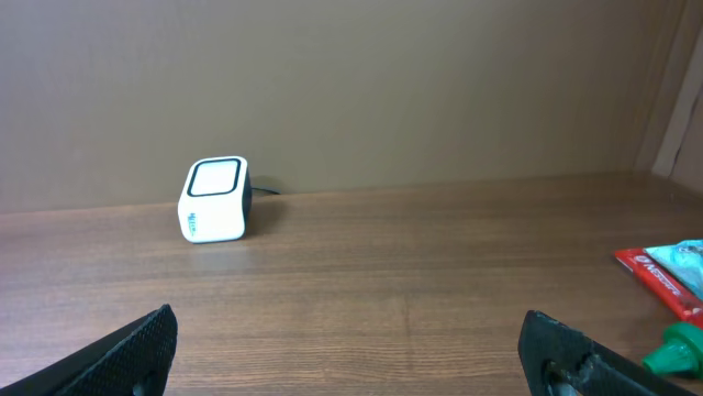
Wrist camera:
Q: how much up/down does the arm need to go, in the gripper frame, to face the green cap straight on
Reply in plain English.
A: 15.4 cm down in the tool frame.
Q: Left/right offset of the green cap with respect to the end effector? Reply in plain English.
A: Probably 25.1 cm to the right.
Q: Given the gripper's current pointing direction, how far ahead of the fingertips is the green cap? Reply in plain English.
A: About 12.5 cm, forward only.
